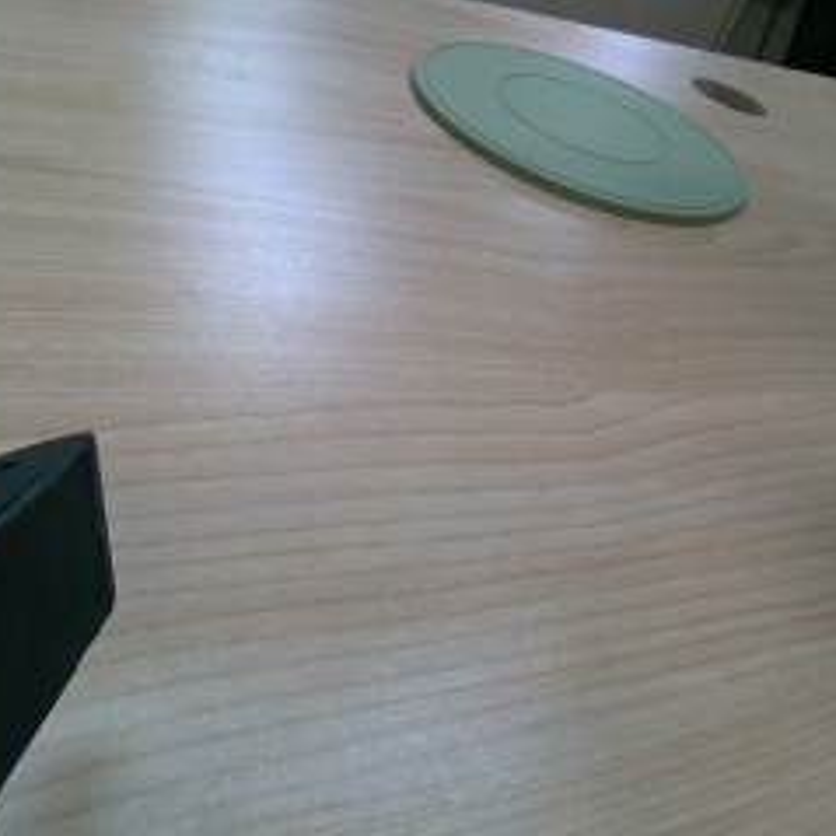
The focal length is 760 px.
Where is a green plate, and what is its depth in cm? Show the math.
Pixel: (578, 131)
Endpoints: (414, 67), (742, 198)
Size in the image = √((742 - 414)² + (198 - 67)²) = 353 px
True size ≈ 15.3 cm
Depth = focal length · true size / size in the image = 760 · 15.3 / 353 = 32.9 cm
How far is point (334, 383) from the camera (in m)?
0.180
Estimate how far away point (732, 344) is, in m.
0.245
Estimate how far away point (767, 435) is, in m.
0.214
